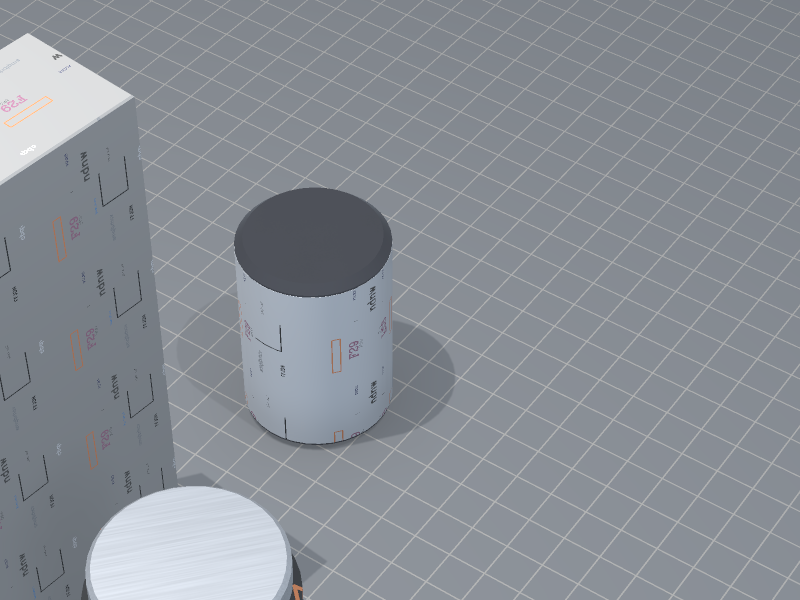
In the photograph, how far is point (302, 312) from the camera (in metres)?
0.968

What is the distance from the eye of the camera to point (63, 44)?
126.5cm

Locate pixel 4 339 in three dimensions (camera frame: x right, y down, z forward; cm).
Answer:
(-15.0, 1.5, 79.9)

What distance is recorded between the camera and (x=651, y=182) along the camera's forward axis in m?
1.176

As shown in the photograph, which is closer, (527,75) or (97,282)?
(97,282)

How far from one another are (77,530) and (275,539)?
0.361 feet

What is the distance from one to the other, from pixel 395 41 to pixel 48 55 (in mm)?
483

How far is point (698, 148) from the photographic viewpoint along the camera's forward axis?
1197mm

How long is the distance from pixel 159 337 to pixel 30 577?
0.381 ft

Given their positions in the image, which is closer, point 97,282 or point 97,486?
point 97,282

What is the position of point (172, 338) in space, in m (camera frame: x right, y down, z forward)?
(-0.117, 0.020, 1.089)

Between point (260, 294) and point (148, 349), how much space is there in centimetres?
10.5

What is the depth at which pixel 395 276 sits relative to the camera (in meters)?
1.122

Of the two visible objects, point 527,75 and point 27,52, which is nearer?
point 27,52

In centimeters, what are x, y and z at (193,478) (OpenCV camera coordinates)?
(-10.0, 8.6, 102.2)

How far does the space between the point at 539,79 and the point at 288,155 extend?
0.526ft

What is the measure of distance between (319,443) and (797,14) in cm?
45.2

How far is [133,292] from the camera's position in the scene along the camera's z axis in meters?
0.850

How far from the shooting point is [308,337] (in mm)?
979

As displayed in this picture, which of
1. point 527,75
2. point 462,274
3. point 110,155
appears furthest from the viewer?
point 527,75

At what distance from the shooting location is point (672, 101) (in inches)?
48.31

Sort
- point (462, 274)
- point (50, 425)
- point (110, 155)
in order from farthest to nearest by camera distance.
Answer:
1. point (462, 274)
2. point (50, 425)
3. point (110, 155)

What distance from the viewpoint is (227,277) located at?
3.680 feet
